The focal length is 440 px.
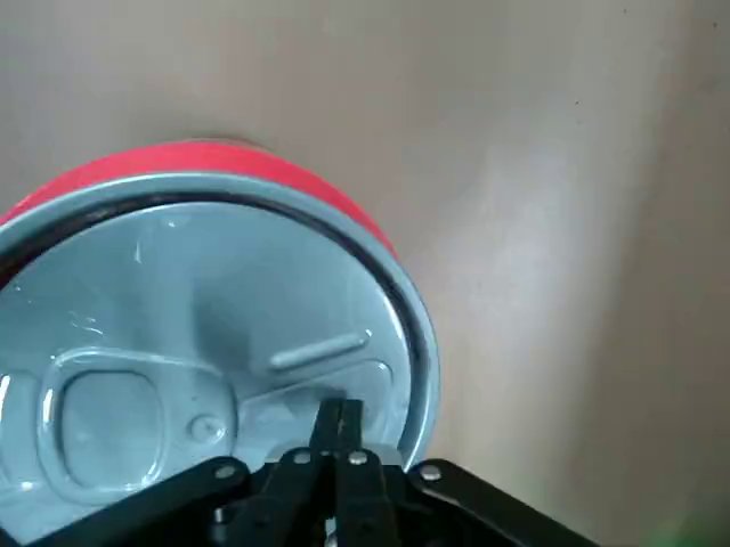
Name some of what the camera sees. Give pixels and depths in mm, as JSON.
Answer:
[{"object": "silver lid", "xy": [184, 377], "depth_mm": 140}]

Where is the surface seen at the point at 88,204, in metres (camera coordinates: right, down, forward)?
(-0.075, -0.020, 0.118)

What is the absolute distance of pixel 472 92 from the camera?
0.351 meters

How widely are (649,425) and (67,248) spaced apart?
0.614 meters

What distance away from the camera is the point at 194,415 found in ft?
0.469

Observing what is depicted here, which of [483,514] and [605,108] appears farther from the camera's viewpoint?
[605,108]

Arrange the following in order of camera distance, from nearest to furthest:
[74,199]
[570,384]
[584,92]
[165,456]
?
1. [74,199]
2. [165,456]
3. [584,92]
4. [570,384]

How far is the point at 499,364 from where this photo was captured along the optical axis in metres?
0.436

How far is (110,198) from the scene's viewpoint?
11.9 centimetres

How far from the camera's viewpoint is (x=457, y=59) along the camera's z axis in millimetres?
340

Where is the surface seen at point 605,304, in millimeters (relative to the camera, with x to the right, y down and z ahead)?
(245, 26, 453)

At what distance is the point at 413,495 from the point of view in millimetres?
103

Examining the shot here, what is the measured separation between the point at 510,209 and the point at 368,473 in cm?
33.2

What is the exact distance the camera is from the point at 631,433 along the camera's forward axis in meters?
0.522

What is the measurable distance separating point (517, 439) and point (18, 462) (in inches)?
17.59

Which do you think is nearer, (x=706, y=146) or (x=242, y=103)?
(x=242, y=103)

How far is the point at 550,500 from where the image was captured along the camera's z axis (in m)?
0.517
